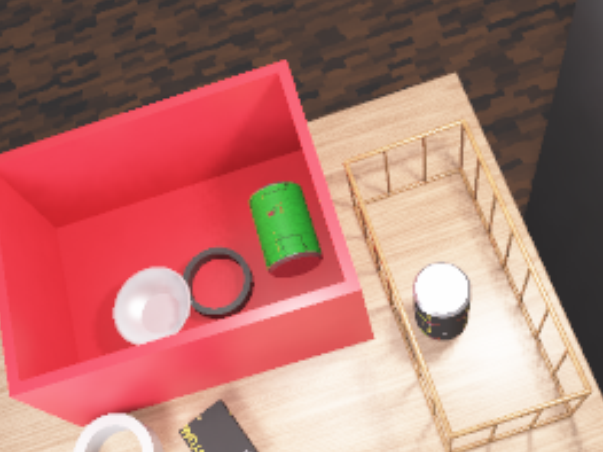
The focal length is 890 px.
> Taking 140cm as the threshold, is the can located at 441,301 beyond it from the camera?
Options: No | Yes
No
> What's the range from the camera to the bowl located at 152,306?
Options: 120.0cm | 539.4cm | 254.4cm | 1143.6cm
120.0cm
> How distant is the bowl located at 152,306 from the point at 122,170?
Options: 18.6cm | 4.7cm | 9.4cm
18.6cm
> What's the camera's distance to the point at 122,170?
Options: 230.6cm | 117.5cm | 59.9cm | 452.7cm
117.5cm
